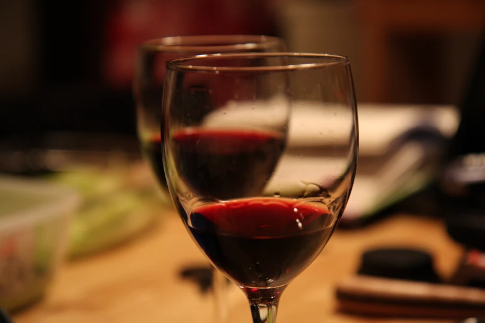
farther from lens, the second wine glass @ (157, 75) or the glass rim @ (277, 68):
The second wine glass
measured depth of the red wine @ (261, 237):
14.3in
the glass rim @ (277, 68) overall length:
2.9in
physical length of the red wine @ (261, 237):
2.1in
